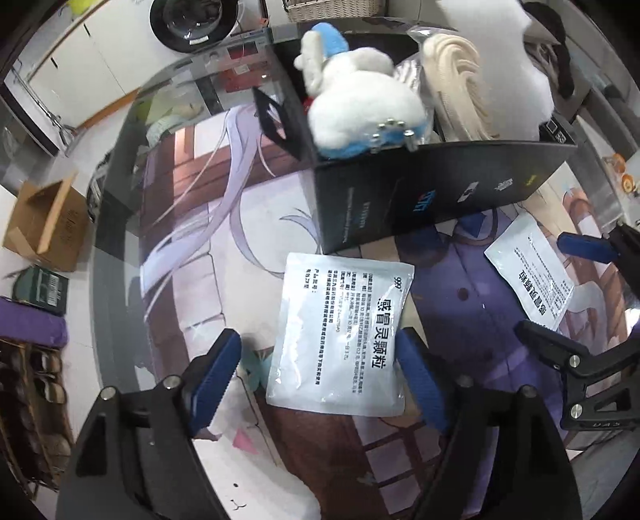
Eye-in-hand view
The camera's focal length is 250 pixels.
### Which of the two, pixel x=517, y=182 or pixel x=246, y=117, is further from the camera?
A: pixel x=246, y=117 B: pixel x=517, y=182
A

### Find the distance between pixel x=373, y=213 and the camera.
A: 10 centimeters B: 22 centimeters
A

### So how far away from us is pixel x=447, y=103 in this picture?
A: 18 centimeters B: 5 centimeters C: 10 centimeters
C

